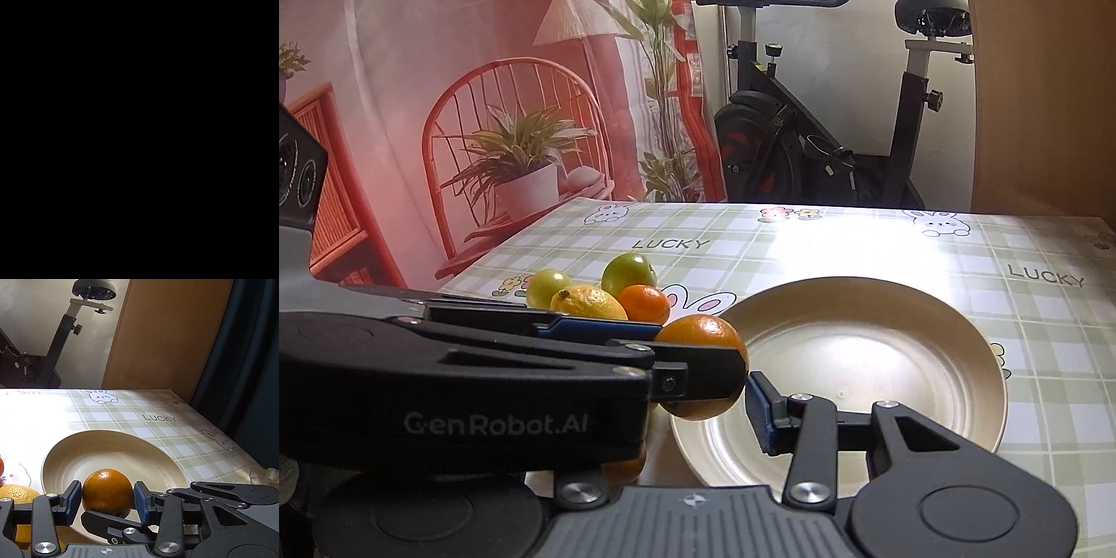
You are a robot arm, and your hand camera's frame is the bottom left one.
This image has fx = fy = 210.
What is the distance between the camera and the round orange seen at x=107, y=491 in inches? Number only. 5.7
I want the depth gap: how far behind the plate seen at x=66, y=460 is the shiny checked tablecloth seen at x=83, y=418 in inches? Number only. 5.1
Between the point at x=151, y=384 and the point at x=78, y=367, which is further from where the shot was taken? point at x=78, y=367
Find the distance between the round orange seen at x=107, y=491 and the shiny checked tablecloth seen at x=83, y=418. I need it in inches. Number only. 10.7
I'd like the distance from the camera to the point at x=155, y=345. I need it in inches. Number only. 25.5
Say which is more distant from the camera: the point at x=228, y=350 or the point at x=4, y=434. point at x=228, y=350
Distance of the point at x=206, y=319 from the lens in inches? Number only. 24.1
